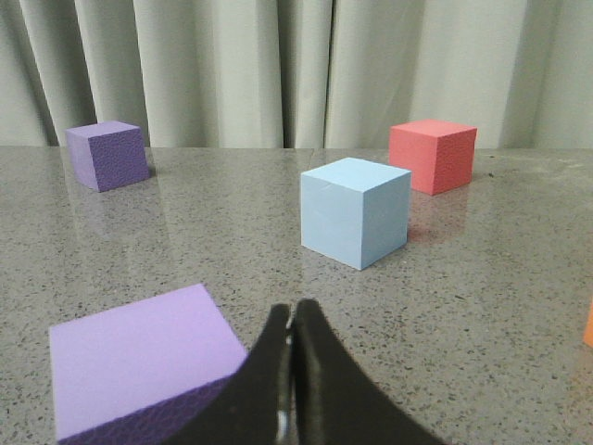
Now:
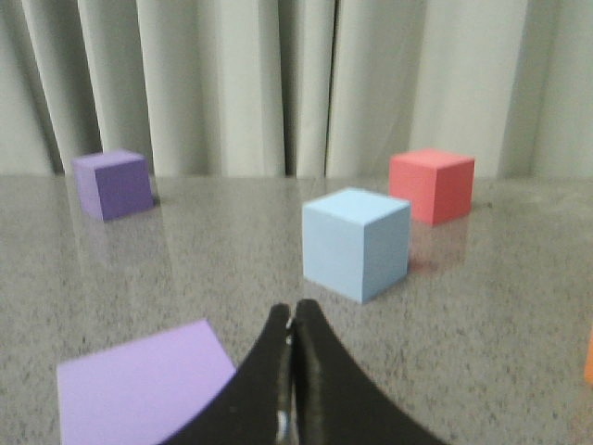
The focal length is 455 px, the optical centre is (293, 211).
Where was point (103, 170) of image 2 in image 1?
[97, 139]
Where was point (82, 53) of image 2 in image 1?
[73, 20]
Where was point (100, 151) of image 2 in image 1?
[95, 123]
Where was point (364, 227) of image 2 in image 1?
[363, 196]
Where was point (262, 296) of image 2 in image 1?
[260, 263]
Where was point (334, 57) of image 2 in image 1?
[333, 23]
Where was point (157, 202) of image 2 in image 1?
[153, 173]
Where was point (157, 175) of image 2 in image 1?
[153, 147]
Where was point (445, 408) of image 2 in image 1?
[443, 370]
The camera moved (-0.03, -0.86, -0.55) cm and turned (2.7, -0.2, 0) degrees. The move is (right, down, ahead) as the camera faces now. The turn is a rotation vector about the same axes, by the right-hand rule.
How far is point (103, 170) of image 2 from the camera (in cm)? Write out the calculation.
Match in image 1: (97, 139)
Lens distortion: small
Without the rotation = (97, 139) rotated by (-2.7, 0.2, 0) degrees = (100, 161)
Disparity in y = 161 - 170 = -9 px, too small to triangulate
Depth ≈ 48.5 cm
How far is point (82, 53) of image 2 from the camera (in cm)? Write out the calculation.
Match in image 1: (73, 20)
Lens distortion: small
Without the rotation = (73, 20) rotated by (-2.7, 0.2, 0) degrees = (79, 45)
Disparity in y = 45 - 53 = -8 px, too small to triangulate
Depth ≈ 65.8 cm
